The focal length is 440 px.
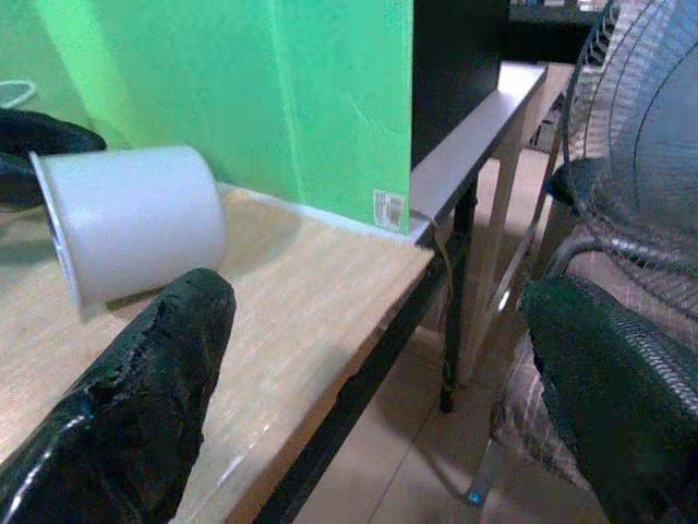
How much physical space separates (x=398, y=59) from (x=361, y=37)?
22mm

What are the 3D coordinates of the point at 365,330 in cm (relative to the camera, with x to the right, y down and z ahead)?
(0.9, 3.6, 21.8)

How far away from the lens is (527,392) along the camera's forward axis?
1.577 feet

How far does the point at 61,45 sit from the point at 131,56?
8.9cm

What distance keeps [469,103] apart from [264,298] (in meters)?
0.28

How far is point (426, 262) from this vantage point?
25.6cm

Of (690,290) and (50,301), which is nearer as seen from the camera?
(50,301)

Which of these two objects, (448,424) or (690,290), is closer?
(690,290)

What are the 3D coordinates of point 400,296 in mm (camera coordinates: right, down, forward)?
(29, 20, 237)

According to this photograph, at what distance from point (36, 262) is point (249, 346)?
6.68 inches

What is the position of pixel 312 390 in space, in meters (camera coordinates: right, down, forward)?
(-0.016, 0.058, 0.194)

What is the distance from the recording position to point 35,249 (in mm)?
291

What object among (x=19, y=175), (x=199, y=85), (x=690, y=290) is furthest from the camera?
(x=690, y=290)

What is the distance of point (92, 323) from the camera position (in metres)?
0.23

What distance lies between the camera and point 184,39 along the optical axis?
0.905ft

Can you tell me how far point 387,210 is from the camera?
10.67 inches

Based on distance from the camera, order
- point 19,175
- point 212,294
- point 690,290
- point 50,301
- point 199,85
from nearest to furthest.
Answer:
point 212,294 < point 19,175 < point 50,301 < point 199,85 < point 690,290

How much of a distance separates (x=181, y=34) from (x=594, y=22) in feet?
1.24

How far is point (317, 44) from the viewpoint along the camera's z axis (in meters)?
0.23

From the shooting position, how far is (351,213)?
28.8 centimetres

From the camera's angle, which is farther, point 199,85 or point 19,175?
point 199,85

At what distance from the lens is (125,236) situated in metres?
0.21

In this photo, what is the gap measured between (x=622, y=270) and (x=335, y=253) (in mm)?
457
